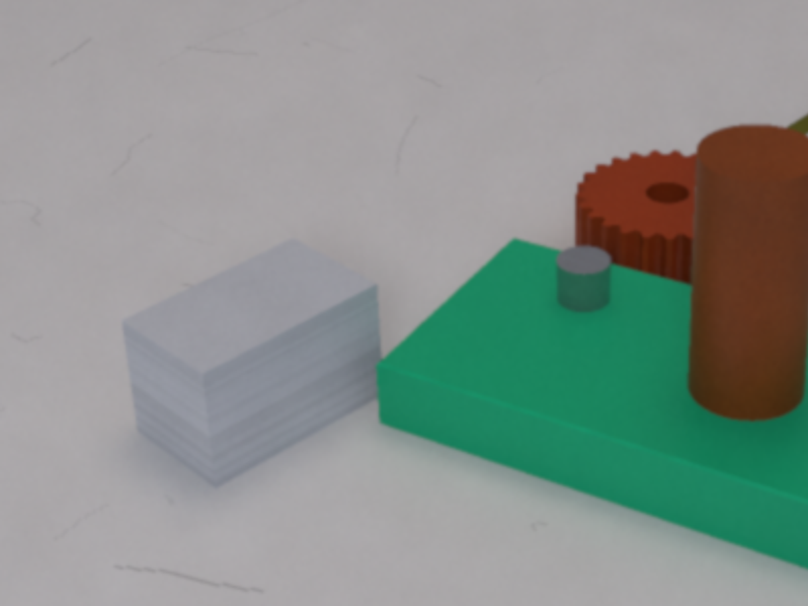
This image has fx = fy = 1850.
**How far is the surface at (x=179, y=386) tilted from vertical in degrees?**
0

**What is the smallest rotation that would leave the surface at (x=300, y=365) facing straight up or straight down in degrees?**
90

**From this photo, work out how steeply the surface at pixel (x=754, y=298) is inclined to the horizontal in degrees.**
90

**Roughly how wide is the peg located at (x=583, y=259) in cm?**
1

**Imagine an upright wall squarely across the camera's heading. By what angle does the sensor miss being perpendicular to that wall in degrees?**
58

